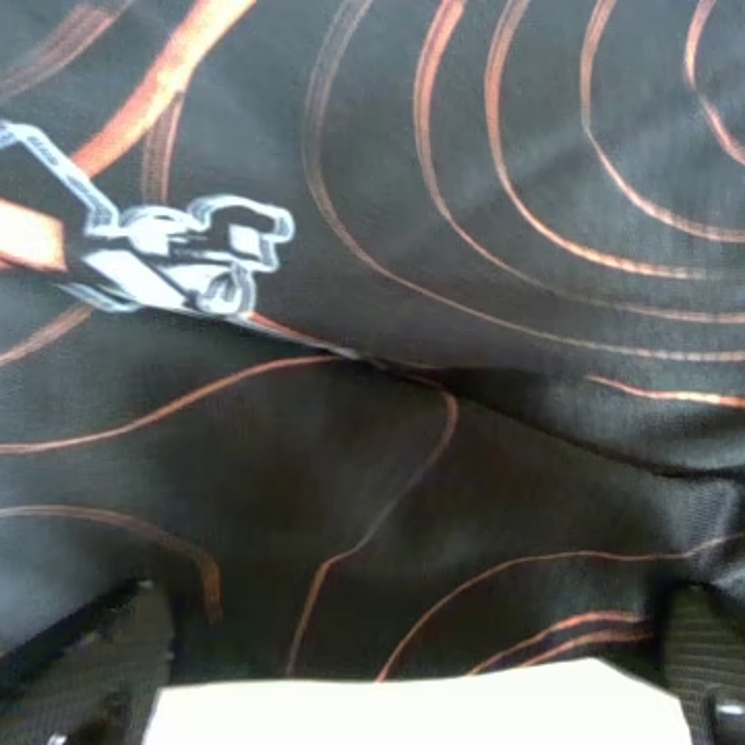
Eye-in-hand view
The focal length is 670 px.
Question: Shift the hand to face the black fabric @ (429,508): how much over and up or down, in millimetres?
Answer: 2 mm right, then 16 mm up

